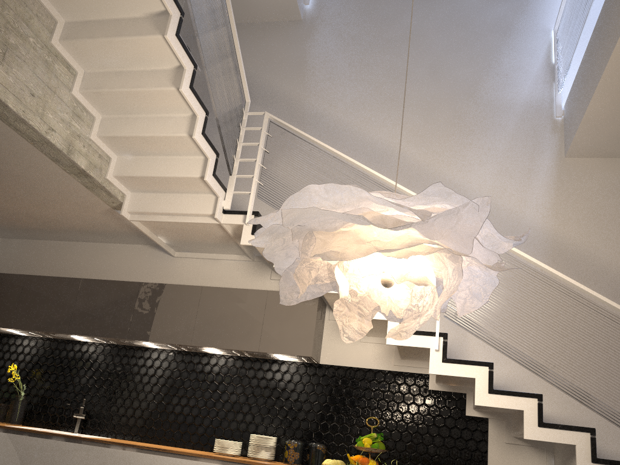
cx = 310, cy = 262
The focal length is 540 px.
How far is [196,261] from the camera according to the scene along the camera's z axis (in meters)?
5.19

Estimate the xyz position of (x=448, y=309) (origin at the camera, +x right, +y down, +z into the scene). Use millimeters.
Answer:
(927, 320, 3592)

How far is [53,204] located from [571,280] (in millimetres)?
4117

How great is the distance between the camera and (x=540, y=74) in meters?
5.12

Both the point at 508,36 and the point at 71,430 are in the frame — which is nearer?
the point at 71,430

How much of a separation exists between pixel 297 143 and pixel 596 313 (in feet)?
8.07

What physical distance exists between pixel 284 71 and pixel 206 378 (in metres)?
3.30

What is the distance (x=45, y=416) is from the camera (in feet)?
16.2

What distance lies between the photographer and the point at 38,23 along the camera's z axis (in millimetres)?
3374

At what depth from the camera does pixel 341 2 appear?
5925mm

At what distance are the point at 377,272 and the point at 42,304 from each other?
13.3 ft

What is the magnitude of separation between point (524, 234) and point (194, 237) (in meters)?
3.37

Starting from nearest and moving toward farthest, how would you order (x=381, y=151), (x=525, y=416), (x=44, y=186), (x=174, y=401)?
(x=525, y=416) → (x=44, y=186) → (x=174, y=401) → (x=381, y=151)

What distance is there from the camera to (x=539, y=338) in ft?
11.2

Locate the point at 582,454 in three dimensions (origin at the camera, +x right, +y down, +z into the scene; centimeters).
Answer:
(162, 115, 319)

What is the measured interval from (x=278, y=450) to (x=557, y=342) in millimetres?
2334

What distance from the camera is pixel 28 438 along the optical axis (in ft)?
14.0

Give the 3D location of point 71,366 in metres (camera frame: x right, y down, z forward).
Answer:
(-2.26, 0.98, 5.06)

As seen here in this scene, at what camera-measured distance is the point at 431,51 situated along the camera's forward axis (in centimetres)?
546

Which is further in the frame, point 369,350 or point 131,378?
point 131,378

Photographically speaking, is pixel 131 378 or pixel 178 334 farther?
pixel 131 378

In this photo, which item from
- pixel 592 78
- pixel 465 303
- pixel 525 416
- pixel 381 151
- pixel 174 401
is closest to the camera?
pixel 465 303

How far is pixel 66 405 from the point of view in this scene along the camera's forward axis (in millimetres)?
4933
